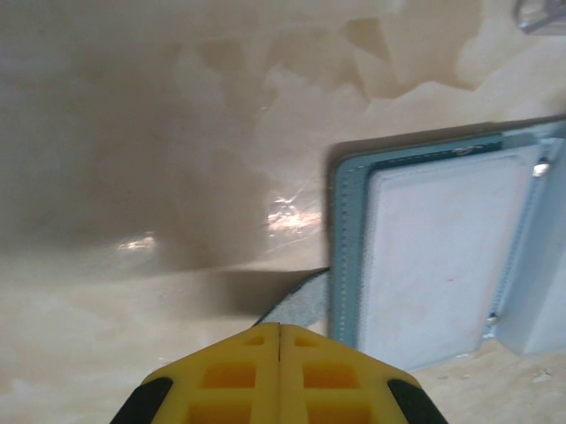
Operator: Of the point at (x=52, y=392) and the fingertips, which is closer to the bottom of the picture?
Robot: The point at (x=52, y=392) is nearer the bottom of the picture than the fingertips.
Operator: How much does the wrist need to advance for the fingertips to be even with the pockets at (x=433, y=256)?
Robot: The pockets at (x=433, y=256): 1.2 inches.
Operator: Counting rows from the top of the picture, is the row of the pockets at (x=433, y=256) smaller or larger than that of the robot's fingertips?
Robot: The row number is smaller for the pockets at (x=433, y=256).
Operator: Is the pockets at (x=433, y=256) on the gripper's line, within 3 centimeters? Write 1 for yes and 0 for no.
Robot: 0
